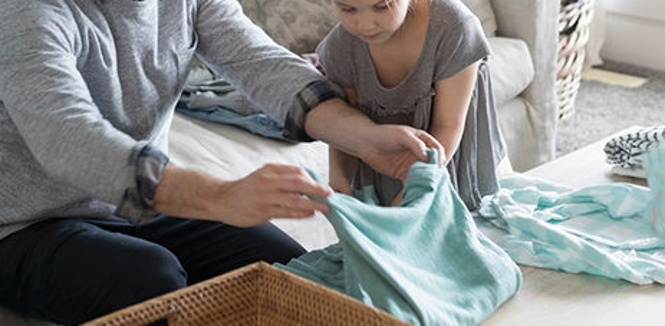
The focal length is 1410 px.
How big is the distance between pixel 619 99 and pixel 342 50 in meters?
2.02

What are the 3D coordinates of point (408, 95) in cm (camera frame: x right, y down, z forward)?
(12, -11, 219)

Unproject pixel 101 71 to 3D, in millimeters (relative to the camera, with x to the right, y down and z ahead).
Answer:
(-340, -136, 2091)

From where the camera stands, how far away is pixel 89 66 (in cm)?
209

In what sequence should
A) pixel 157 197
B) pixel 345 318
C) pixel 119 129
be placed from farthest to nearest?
pixel 119 129, pixel 157 197, pixel 345 318

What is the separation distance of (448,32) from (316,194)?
57 centimetres

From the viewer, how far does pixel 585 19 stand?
11.7ft

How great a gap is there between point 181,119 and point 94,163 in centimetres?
101

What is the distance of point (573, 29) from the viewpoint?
3542mm

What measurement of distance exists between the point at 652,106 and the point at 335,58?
1982mm

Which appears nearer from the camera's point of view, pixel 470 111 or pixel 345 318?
pixel 345 318

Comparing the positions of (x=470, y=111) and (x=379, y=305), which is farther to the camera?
(x=470, y=111)

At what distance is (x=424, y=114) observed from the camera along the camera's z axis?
220 centimetres

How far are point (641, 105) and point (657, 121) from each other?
172mm

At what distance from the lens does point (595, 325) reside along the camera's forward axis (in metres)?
1.86

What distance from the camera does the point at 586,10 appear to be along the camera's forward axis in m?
3.57

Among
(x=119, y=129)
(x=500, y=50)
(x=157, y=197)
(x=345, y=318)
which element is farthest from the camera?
(x=500, y=50)

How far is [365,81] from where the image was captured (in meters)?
2.22

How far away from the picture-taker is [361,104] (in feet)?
7.36

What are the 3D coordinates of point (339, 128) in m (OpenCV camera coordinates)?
(0.01, -0.05, 2.12)

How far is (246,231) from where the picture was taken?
222 centimetres

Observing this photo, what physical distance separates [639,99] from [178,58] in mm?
2167

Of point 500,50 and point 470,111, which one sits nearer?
point 470,111
